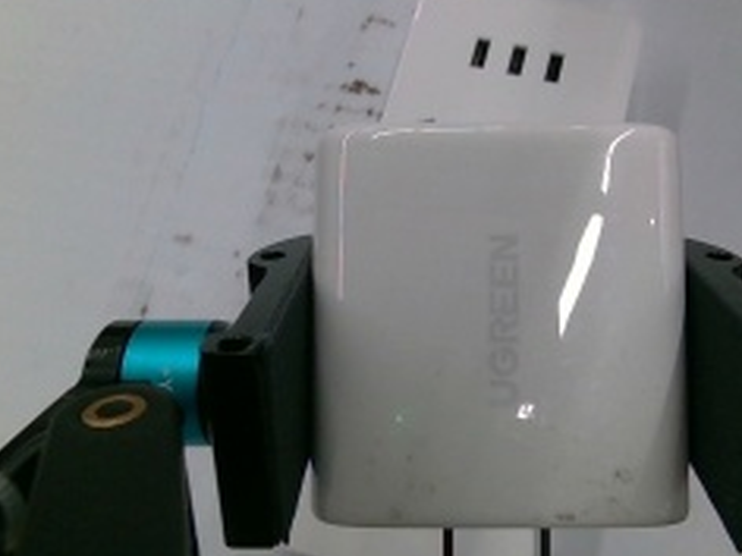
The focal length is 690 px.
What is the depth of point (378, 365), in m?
0.091
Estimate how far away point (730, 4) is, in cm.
28.7
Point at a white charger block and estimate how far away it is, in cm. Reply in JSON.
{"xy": [498, 274], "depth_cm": 8.9}
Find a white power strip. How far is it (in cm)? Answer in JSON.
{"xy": [514, 58], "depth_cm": 25.4}
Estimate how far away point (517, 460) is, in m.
0.089
